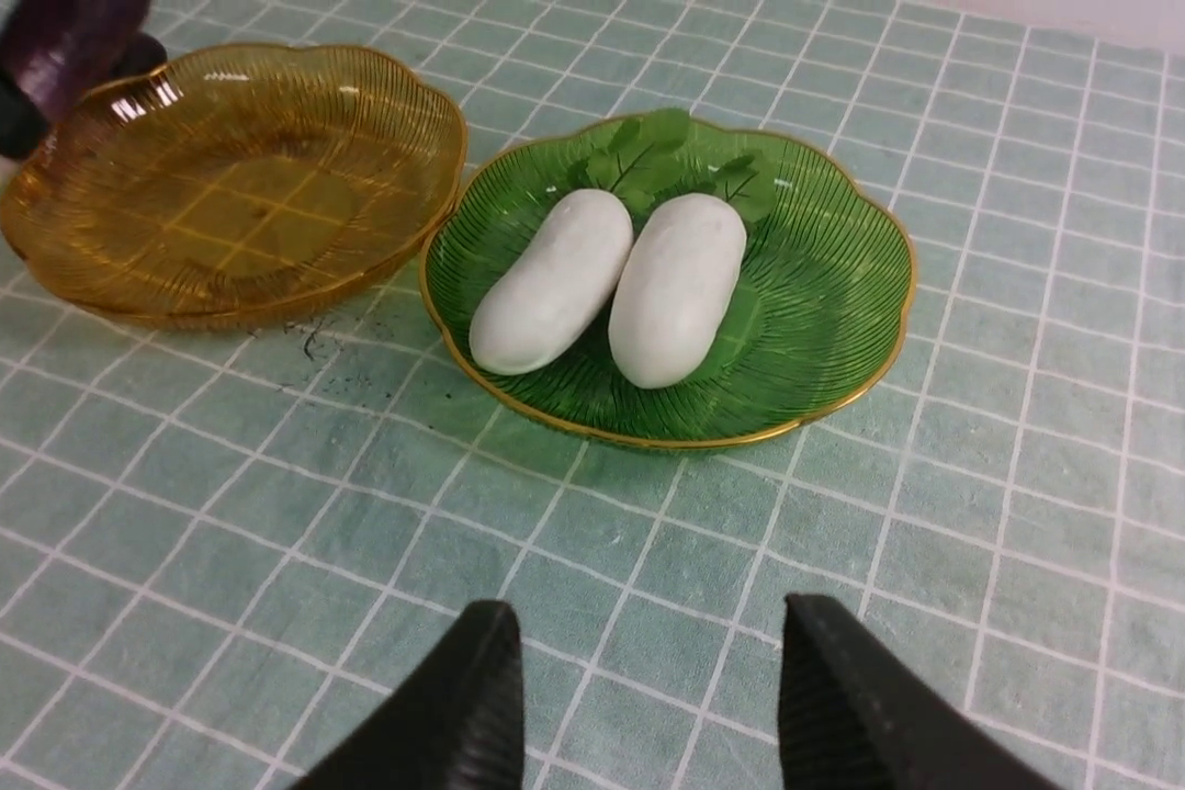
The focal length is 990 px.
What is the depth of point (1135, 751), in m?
0.39
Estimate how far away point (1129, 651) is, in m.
0.41
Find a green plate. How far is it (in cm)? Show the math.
Location: (812, 330)
Endpoints: (441, 227), (903, 338)
Size in pixels = √((903 - 441)² + (338 - 227)²) = 475 px
Physical size ≈ 24.8 cm
Distance = focal length × physical size / size in pixels = 990 × 24.8 / 475 = 51.7 cm
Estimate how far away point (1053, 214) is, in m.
0.60
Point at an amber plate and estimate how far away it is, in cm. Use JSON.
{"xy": [236, 188], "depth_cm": 61.3}
